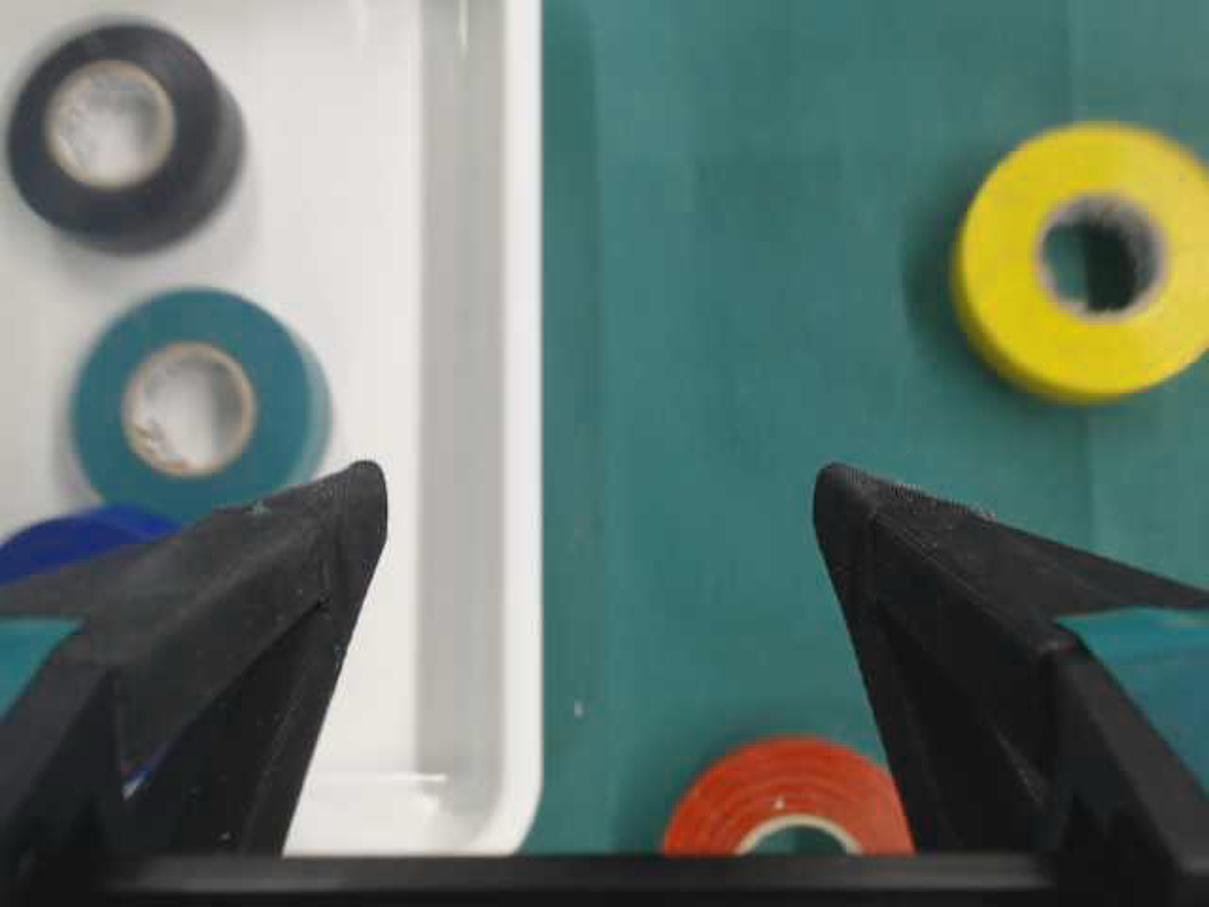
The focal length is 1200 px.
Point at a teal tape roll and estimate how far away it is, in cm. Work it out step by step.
Location: (216, 325)
Endpoints: (76, 441), (316, 361)
Size in the image = √((316 - 76)² + (441 - 361)²) = 253 px
Real size ≈ 7.2 cm
Distance = focal length · real size / size in the image = 1200 · 7.2 / 253 = 34.2 cm
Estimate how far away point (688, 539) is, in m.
0.35
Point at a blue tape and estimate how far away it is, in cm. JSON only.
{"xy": [48, 547], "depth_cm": 32.8}
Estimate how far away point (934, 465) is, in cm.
34.6
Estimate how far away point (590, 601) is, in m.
0.35
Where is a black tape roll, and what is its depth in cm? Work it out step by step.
Location: (140, 212)
Endpoints: (55, 53), (188, 227)
Size in the image = √((188 - 55)² + (227 - 53)²) = 219 px
Real size ≈ 6.6 cm
Distance = focal length · real size / size in the image = 1200 · 6.6 / 219 = 36.2 cm
